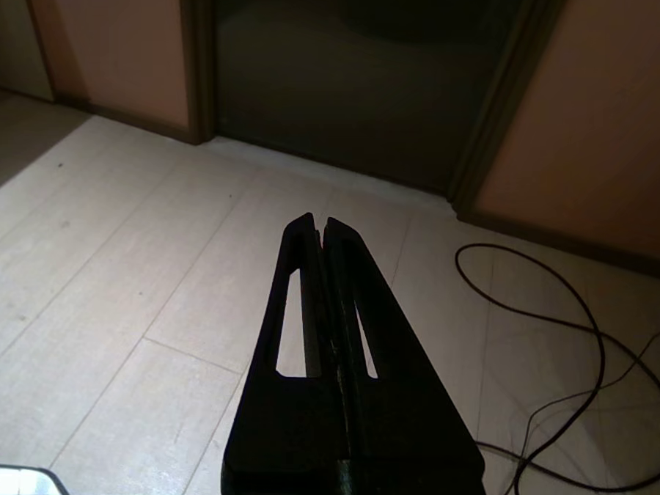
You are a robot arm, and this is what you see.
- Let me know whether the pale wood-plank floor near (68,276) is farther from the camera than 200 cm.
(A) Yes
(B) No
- B
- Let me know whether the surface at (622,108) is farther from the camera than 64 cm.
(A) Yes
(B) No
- A
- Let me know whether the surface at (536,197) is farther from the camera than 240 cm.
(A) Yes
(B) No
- B
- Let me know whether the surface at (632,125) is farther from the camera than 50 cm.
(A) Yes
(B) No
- A
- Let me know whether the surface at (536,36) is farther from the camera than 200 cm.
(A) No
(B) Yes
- A
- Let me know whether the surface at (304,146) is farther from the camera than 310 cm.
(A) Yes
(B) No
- B
